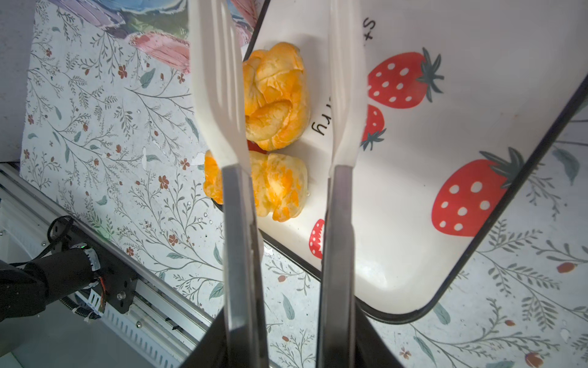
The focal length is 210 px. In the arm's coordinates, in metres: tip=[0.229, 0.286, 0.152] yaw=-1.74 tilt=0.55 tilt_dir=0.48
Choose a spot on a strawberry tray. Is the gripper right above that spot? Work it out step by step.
Strawberry tray: pixel (478, 68)
Spot straight below the gripper: (332, 225)
Gap right in the picture: about 0.120 m
Gap up in the picture: about 0.132 m
Picture right, in the arm's axes = (cos(yaw), sin(yaw)) = (cos(-1.74), sin(-1.74)) = (-0.168, -0.986)
Picture up, in the arm's axes = (-sin(yaw), cos(yaw)) = (0.986, -0.168)
Move = gap right * picture right + gap up * picture up = 0.120 * (-0.168, -0.986) + 0.132 * (0.986, -0.168) = (0.110, -0.140) m
Target = tip + move = (0.229, 0.286) + (0.110, -0.140) = (0.339, 0.146) m
Length of the move = sqrt(0.110^2 + (-0.140)^2) = 0.178 m
Lined up (within 0.02 m)? 0.178 >= 0.02, so no
